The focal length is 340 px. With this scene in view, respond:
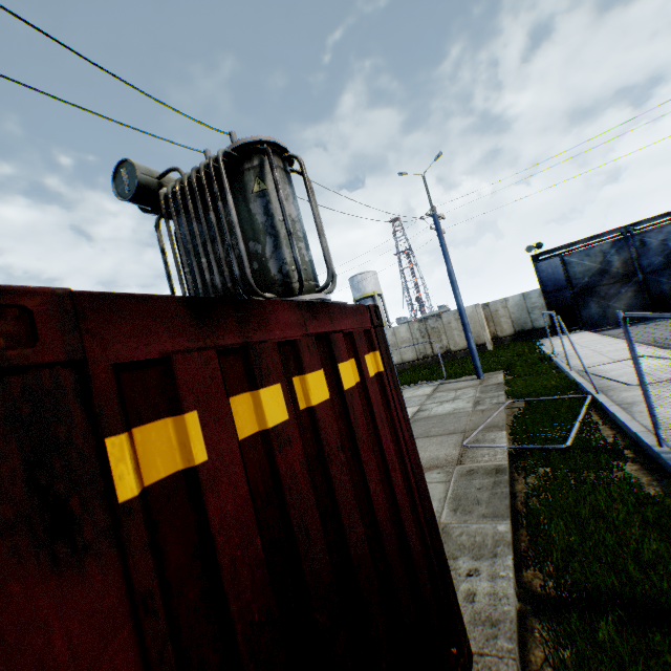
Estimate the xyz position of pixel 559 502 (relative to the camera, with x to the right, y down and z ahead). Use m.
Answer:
(3.16, 2.36, 4.74)

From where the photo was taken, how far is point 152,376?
101 centimetres

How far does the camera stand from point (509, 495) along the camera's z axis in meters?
5.08

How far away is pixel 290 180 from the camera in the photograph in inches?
239

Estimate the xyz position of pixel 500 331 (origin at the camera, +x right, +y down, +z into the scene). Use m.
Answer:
(12.73, -0.28, 25.86)

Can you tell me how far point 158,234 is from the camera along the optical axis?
21.6 feet

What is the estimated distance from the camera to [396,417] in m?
2.67

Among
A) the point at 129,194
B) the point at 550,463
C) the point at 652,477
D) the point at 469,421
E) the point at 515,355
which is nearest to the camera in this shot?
the point at 652,477

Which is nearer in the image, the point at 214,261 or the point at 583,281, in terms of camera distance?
the point at 214,261

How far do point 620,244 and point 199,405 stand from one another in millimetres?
29616

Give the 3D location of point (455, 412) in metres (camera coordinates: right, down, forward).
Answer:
(3.73, 2.40, 10.43)

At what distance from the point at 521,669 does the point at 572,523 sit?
189cm

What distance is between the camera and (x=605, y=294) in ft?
75.3

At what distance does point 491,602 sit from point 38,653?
386cm

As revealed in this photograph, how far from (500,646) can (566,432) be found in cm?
531

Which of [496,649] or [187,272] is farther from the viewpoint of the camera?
[187,272]

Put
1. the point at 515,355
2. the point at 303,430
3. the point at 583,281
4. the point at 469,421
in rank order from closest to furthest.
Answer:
the point at 303,430, the point at 469,421, the point at 515,355, the point at 583,281

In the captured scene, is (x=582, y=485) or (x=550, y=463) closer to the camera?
(x=582, y=485)

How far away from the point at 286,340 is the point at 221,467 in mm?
670

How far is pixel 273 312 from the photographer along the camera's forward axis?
1.57m

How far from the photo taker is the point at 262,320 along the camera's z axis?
4.89ft

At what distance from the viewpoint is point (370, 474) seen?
202 centimetres

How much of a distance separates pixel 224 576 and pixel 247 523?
0.16m
